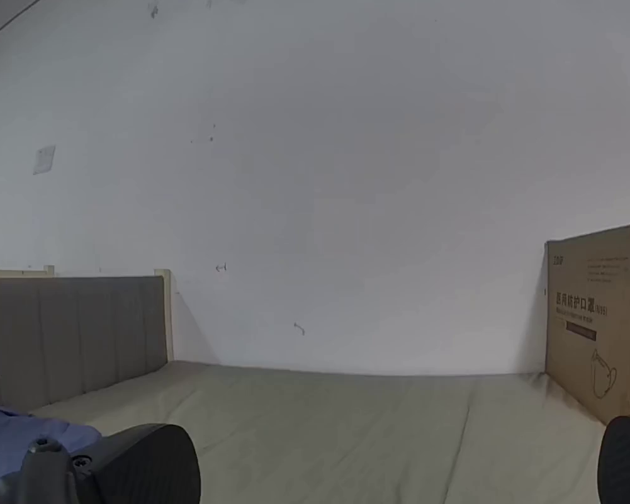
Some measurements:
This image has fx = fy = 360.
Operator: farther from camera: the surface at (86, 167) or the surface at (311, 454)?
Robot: surface at (86, 167)
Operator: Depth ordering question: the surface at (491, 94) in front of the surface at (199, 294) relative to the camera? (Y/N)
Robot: Y
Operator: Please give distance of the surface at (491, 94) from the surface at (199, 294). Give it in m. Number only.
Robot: 1.43
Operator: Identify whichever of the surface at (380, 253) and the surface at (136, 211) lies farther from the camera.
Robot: surface at (136, 211)
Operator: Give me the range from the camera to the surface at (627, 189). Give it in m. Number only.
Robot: 1.03
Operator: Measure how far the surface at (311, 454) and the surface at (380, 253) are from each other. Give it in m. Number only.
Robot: 0.79
